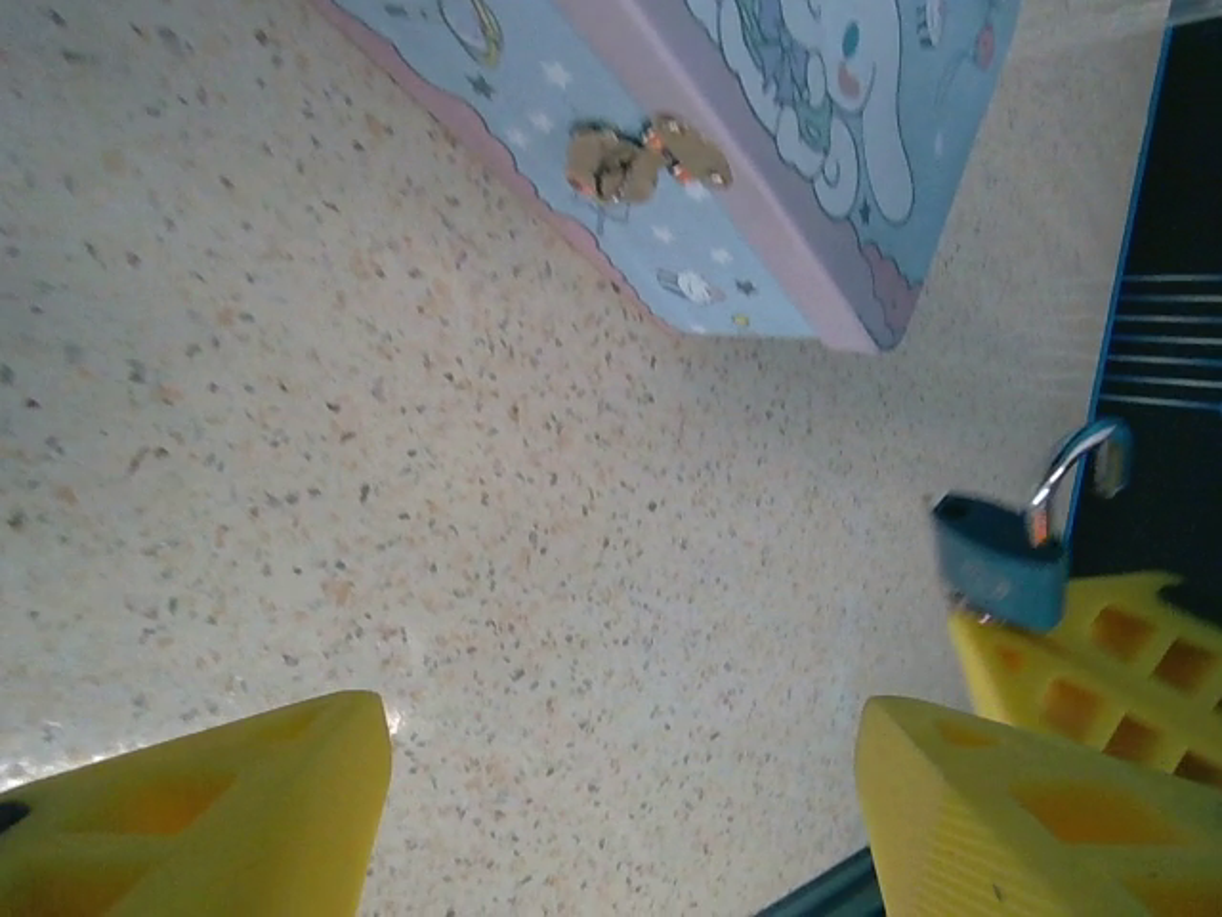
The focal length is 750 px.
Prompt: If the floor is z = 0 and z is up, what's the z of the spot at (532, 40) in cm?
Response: 4.8 cm

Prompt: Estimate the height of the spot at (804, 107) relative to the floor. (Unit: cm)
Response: 7.5 cm

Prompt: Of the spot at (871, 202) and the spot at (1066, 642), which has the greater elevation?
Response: The spot at (1066, 642)

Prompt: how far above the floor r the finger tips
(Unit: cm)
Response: 10.5 cm

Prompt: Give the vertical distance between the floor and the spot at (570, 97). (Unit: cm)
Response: 4.5 cm

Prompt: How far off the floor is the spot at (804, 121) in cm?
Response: 7.5 cm

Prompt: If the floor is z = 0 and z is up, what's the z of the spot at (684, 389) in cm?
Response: 0.0 cm

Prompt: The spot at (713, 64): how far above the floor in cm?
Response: 7.5 cm

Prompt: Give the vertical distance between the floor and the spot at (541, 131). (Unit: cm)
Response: 2.9 cm

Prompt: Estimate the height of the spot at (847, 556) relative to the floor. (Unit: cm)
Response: 0.0 cm

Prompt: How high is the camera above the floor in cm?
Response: 16.4 cm

